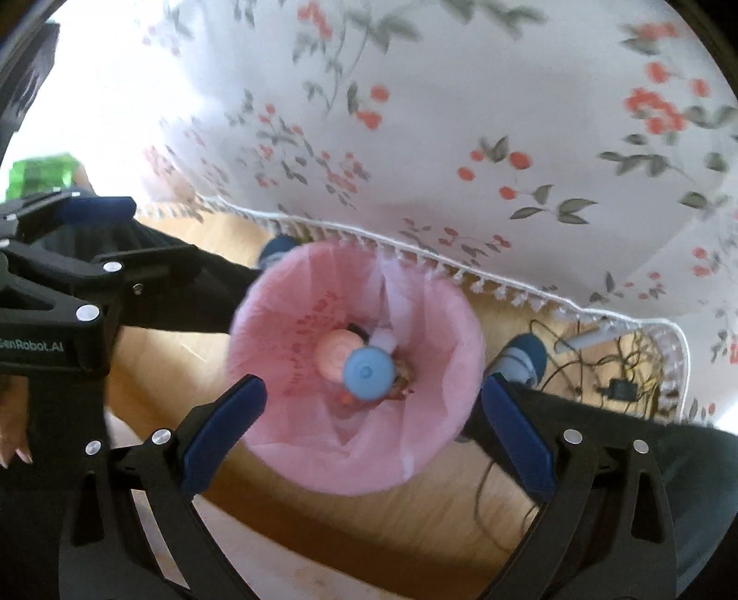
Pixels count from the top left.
Please tell me the depth of point (429,142) as seen from the camera.

It's 13 cm away.

Can you tell me which is farther away, point (368,464) or point (483,104)?

It's point (368,464).

Which one is more in the foreground, point (583,249) or point (522,284)?

Should be point (583,249).

what depth is point (560,375) at

The depth is 52 cm.

Less than 100 cm from the camera: is that where point (358,513) is?

yes

How far apart are point (368,464) and point (358,513) in real space, point to point?

Looks like 33 cm.

